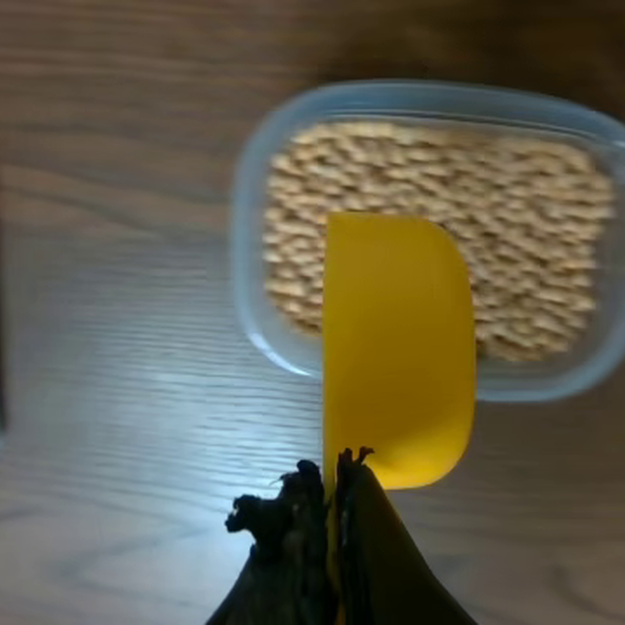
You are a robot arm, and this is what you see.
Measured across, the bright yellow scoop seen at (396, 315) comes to 32 mm.
